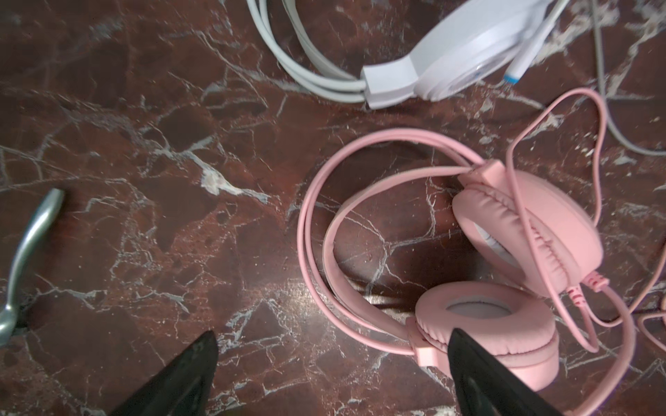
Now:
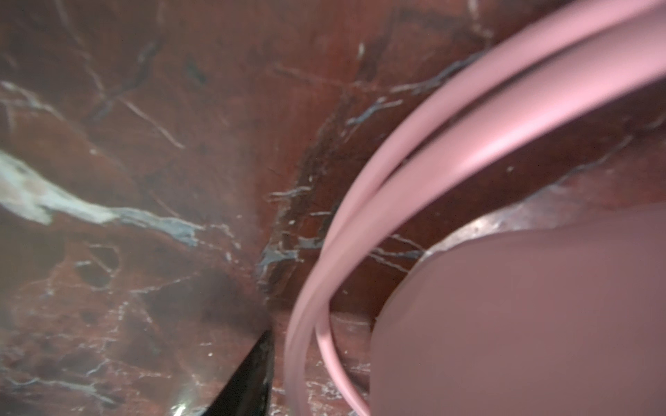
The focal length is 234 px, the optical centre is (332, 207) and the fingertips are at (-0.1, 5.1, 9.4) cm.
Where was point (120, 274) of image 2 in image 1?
[233, 217]
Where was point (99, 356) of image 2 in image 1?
[200, 269]
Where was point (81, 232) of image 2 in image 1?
[227, 198]
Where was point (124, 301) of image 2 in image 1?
[228, 231]
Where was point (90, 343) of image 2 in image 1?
[200, 259]
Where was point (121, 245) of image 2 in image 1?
[239, 204]
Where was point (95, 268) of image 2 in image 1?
[224, 214]
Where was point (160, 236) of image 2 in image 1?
[255, 200]
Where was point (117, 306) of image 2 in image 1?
[224, 234]
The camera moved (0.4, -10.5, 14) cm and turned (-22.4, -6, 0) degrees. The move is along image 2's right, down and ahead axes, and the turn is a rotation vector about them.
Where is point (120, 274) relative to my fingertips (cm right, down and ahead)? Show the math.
Match in image 1: (233, 217)
Lens distortion: small
Without the rotation = (233, 217) rotated by (22.4, 6, 0) degrees = (256, 123)
Parallax in y = 123 - 274 = -151 px
Pixels from centre = 123 - 207 = -84 px
Depth = (focal length · move down - pixels from centre · move ahead) / parallax = (234 · (-10.5) - (-84) · 14) / (-151) = (-2457 - (-1176)) / (-151) = -1281 / (-151) = 8.5 cm
Right of the camera = (x - centre x) · depth / focal length = (120 - 332) · 8.5 / 234 = -7.7 cm
Down from the camera = (y - centre y) · depth / focal length = (274 - 207) · 8.5 / 234 = 2.4 cm
Offset = (right, down, depth) - fingertips = (-7.7, 2.4, 8.5) - (-0.1, 5.1, 9.4) = (-7.6, -2.7, -0.9) cm
Between the fingers? no
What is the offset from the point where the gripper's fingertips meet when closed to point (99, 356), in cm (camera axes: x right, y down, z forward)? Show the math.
Match in image 1: (200, 269)
Lens distortion: small
Without the rotation = (200, 269) rotated by (22.4, 6, 0) degrees = (233, 175)
Parallax in y = 175 - 356 = -181 px
Pixels from centre = 175 - 207 = -32 px
Depth = (focal length · move down - pixels from centre · move ahead) / parallax = (234 · (-10.5) - (-32) · 14) / (-181) = (-2457 - (-448)) / (-181) = -2009 / (-181) = 11.1 cm
Right of the camera ≈ -11.1 cm
Down from the camera ≈ 6.6 cm
Offset = (right, down, depth) - fingertips = (-11.1, 6.6, 11.1) - (-0.1, 5.1, 9.4) = (-11.0, 1.5, 1.7) cm
Between the fingers? no
